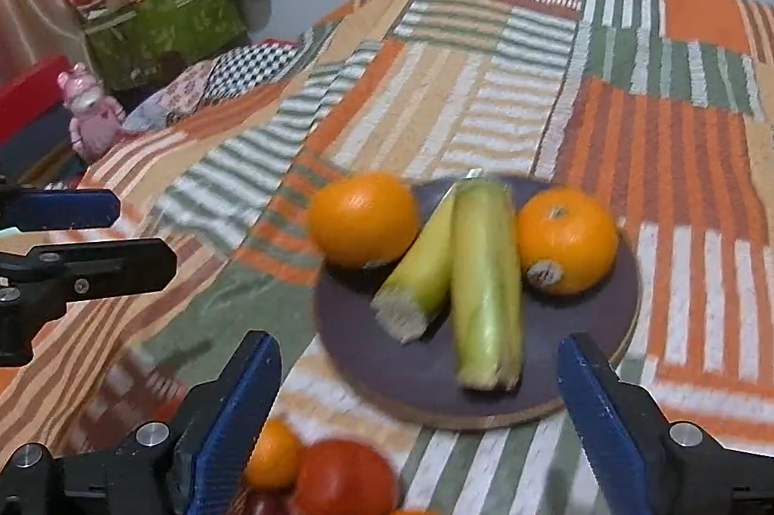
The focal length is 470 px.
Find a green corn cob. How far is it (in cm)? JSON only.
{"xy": [486, 277], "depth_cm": 22.7}
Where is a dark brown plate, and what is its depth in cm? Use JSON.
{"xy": [410, 383], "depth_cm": 22.9}
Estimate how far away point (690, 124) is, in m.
0.371
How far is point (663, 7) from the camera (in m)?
0.487
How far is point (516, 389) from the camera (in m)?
0.214
